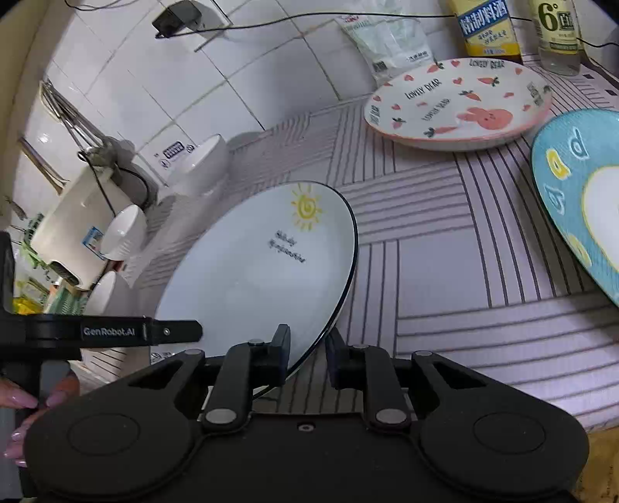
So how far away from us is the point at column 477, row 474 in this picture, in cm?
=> Around 3.4 centimetres
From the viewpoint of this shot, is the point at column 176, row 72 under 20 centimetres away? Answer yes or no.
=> No
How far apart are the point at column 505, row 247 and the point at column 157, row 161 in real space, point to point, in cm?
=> Around 69.0 centimetres
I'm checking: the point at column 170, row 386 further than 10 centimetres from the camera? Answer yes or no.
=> No
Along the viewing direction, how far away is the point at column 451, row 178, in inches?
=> Around 7.5 inches
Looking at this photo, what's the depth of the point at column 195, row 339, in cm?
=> Around 21.1 centimetres
